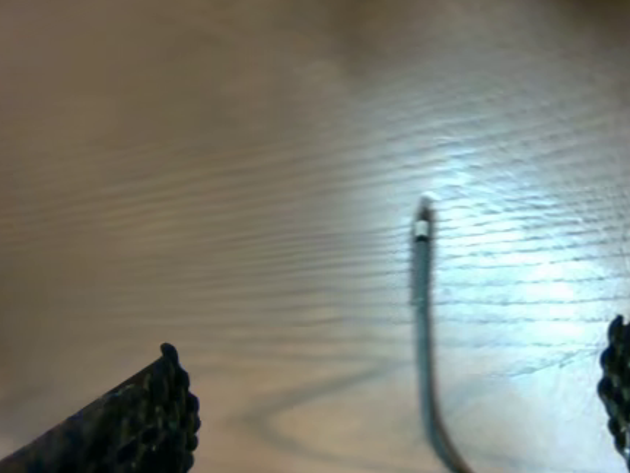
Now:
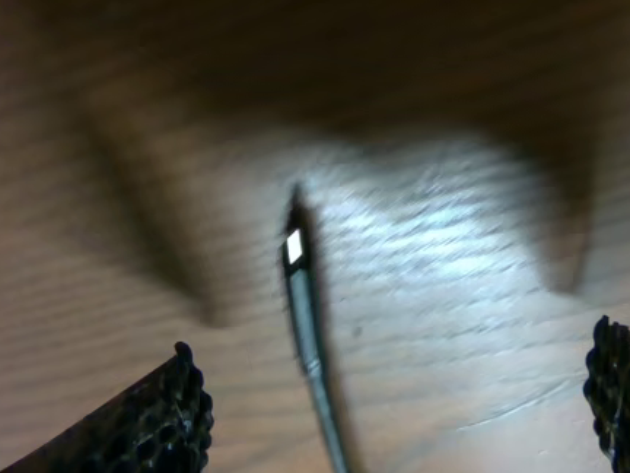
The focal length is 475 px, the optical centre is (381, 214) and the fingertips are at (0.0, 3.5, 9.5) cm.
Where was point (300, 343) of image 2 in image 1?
[413, 293]
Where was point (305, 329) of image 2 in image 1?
[418, 284]
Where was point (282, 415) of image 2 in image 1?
[391, 343]
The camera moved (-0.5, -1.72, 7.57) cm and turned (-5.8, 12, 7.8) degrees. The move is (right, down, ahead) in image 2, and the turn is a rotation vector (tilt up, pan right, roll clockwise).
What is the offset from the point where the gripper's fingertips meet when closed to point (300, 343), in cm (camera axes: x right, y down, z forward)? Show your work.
Same point in image 1: (413, 293)
Lens distortion: small
Corrected for the turn = (413, 293) rotated by (5.8, -12, -7.8) degrees = (321, 246)
Disparity in y = 246 - 343 = -97 px
Pixels from centre = 246 - 214 = 32 px
Depth = (focal length * move down - pixels from centre * move ahead) / disparity = (475 * (-1.72) - 32 * 7.57) / (-97) = (-817 - 242.24) / (-97) = -1059.24 / (-97) = 10.9 cm
Right of the camera = (x - centre x) * depth / focal length = (300 - 381) * 10.9 / 475 = -1.9 cm
Down from the camera = (y - centre y) * depth / focal length = (343 - 214) * 10.9 / 475 = 3.0 cm
Offset = (right, down, depth) - fingertips = (-1.9, 3.0, 10.9) - (0.0, 3.5, 9.5) = (-1.9, -0.5, 1.4) cm
Between the fingers? maybe
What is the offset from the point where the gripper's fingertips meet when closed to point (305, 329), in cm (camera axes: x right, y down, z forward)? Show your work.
Same point in image 1: (418, 284)
Lens distortion: small
Corrected for the turn = (418, 284) rotated by (5.8, -12, -7.8) degrees = (324, 237)
Disparity in y = 237 - 329 = -92 px
Pixels from centre = 237 - 214 = 23 px
Depth = (focal length * move down - pixels from centre * move ahead) / disparity = (475 * (-1.72) - 23 * 7.57) / (-92) = (-817 - 174.11) / (-92) = -991.11 / (-92) = 10.8 cm
Right of the camera = (x - centre x) * depth / focal length = (305 - 381) * 10.8 / 475 = -1.7 cm
Down from the camera = (y - centre y) * depth / focal length = (329 - 214) * 10.8 / 475 = 2.6 cm
Offset = (right, down, depth) - fingertips = (-1.7, 2.6, 10.8) - (0.0, 3.5, 9.5) = (-1.7, -0.9, 1.3) cm
Between the fingers? no
